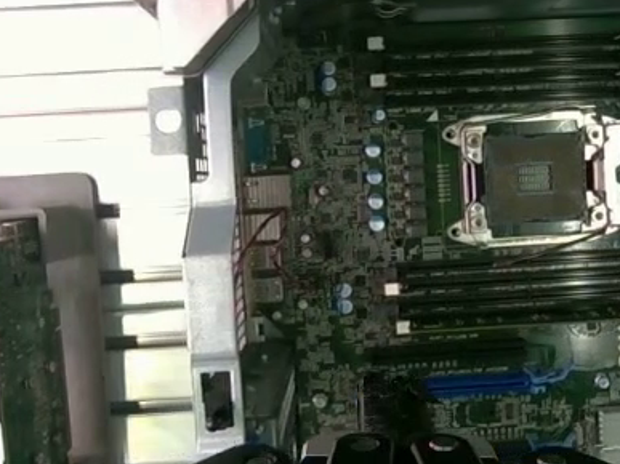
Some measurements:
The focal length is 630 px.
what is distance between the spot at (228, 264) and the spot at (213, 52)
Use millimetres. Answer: 74 mm.
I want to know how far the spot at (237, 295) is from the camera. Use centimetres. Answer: 21.9 cm.
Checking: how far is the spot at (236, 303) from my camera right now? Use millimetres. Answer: 216 mm.
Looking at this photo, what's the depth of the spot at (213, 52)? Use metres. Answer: 0.220 m.
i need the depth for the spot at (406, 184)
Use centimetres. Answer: 35.3 cm.
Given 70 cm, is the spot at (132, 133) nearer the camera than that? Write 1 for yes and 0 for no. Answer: 1
